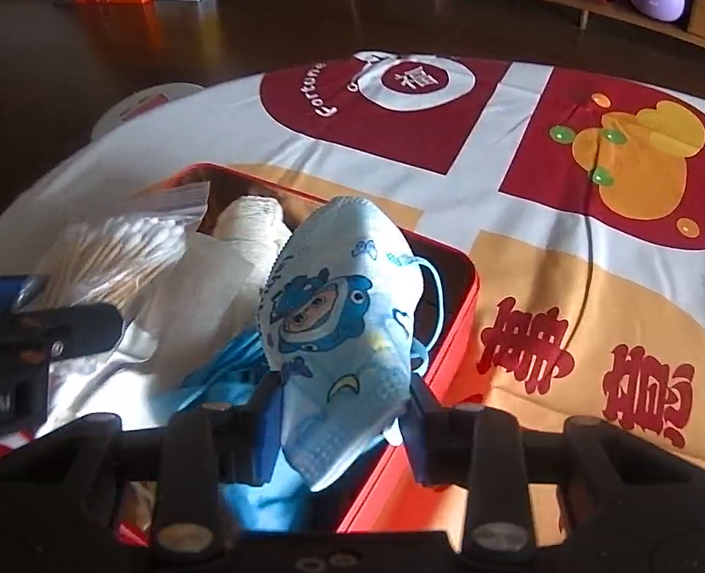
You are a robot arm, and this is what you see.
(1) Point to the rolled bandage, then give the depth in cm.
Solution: <253, 219>, 27.8 cm
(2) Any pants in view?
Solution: Nope
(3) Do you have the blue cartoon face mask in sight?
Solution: Yep
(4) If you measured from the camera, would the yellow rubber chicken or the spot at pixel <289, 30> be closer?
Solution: No yellow rubber chicken in this image
